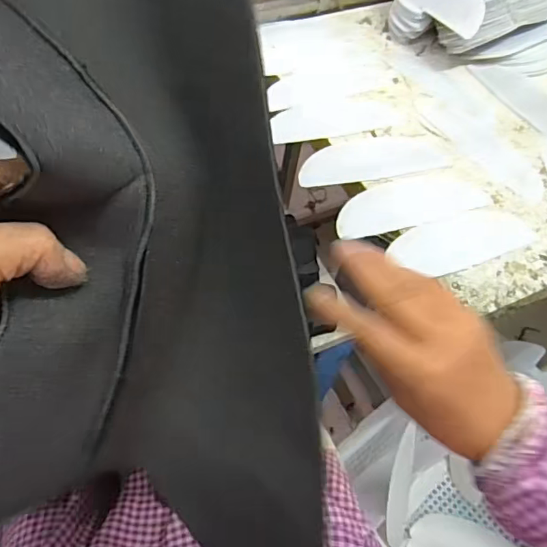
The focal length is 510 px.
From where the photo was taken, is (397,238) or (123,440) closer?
(123,440)

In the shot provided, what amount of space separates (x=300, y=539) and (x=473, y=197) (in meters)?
0.467

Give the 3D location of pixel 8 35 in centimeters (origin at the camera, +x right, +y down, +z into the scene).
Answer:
(-10.6, -9.5, 19.0)

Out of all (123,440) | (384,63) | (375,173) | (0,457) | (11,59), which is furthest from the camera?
(384,63)

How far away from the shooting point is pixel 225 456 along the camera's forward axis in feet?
0.964

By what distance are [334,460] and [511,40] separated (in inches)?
26.35

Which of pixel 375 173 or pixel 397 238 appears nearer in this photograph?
pixel 397 238

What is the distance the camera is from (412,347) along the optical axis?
1.038ft

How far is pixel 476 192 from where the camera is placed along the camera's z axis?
631mm

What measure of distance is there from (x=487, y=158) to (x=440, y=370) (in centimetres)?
45.3

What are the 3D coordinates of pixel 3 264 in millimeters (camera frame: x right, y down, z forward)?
(-102, -4, 183)

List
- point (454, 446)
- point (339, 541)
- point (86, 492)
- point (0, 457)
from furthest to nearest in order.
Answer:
1. point (86, 492)
2. point (339, 541)
3. point (454, 446)
4. point (0, 457)

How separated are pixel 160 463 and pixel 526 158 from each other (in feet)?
2.003

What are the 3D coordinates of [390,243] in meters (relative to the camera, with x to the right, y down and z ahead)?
(0.125, -0.034, 0.564)

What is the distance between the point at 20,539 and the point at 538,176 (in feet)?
2.395

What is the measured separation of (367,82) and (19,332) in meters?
0.644

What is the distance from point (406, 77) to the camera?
737mm

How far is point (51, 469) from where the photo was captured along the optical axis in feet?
0.781

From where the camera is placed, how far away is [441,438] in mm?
332

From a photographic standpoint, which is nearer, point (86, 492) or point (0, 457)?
point (0, 457)

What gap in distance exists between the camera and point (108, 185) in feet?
0.697

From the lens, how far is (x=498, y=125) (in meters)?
0.711

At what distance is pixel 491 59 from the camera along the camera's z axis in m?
0.778
